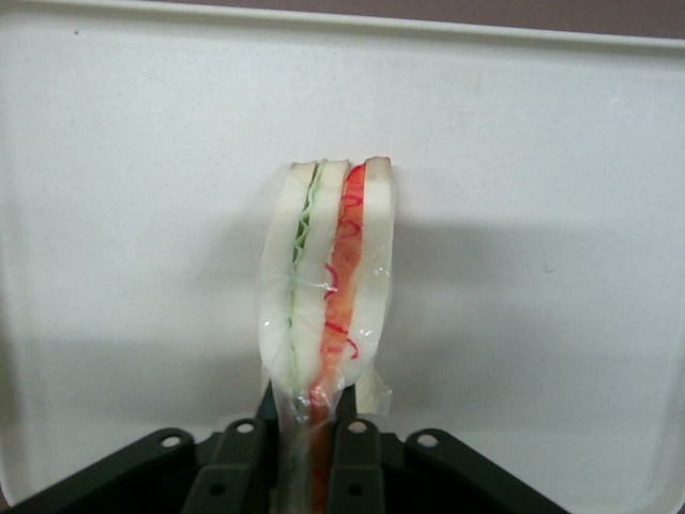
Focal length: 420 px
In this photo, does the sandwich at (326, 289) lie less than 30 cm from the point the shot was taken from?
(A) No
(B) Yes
B

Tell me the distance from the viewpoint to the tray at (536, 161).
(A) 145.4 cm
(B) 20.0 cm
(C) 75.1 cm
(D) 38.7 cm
B

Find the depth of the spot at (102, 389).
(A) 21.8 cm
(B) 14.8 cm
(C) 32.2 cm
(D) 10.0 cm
A

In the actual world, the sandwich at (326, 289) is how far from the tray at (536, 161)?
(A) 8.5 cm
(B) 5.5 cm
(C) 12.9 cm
C

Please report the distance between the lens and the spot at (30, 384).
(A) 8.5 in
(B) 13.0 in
A

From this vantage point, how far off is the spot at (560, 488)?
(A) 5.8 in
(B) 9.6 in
B

